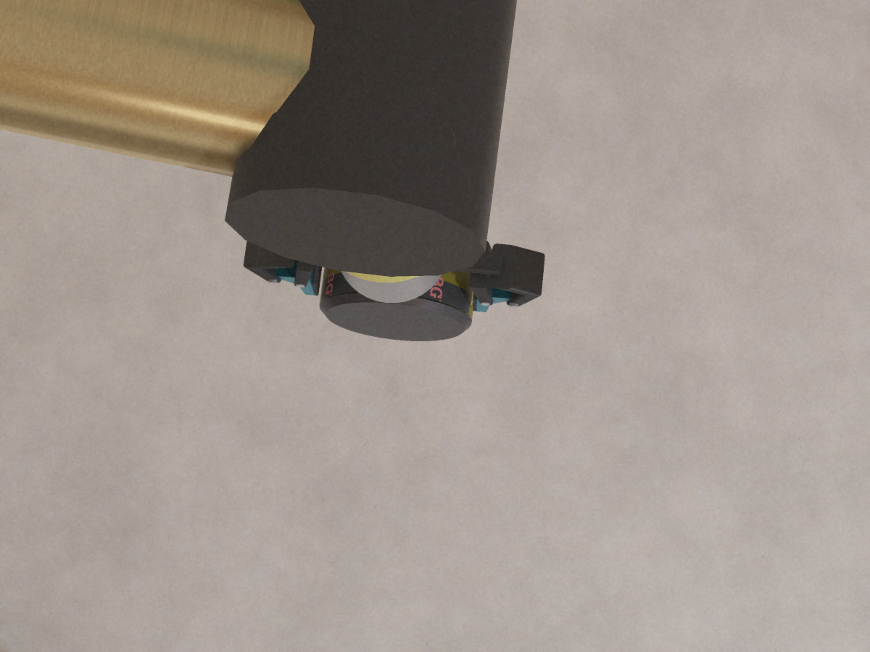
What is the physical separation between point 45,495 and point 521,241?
0.400 m

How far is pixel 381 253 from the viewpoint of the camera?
605 millimetres

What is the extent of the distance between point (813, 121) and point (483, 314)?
29.9cm

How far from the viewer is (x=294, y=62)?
0.556 m

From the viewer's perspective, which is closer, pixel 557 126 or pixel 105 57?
pixel 105 57

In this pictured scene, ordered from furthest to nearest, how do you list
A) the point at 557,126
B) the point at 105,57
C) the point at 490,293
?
the point at 557,126, the point at 490,293, the point at 105,57

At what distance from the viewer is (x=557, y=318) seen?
3.765ft

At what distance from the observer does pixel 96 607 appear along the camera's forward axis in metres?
1.095

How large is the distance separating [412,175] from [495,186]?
0.634m

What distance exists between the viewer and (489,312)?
1149 mm

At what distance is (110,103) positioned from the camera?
1.811ft

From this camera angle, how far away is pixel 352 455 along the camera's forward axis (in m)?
1.122

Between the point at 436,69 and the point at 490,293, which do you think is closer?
the point at 436,69

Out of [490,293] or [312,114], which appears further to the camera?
[490,293]

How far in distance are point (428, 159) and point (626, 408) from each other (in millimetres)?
608

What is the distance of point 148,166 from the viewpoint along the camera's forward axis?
3.880 ft

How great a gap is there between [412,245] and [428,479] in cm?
54.6

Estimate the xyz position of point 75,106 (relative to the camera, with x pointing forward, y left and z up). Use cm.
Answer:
(55.2, 12.9, 7.9)

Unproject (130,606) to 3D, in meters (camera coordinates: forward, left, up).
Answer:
(1.095, 0.218, -0.201)

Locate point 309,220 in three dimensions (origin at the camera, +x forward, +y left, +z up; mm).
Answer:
(576, 47, 40)

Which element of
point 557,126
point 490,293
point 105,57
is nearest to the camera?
point 105,57

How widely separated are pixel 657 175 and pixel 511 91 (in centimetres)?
13.2

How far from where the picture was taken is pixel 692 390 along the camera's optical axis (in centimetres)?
113.2
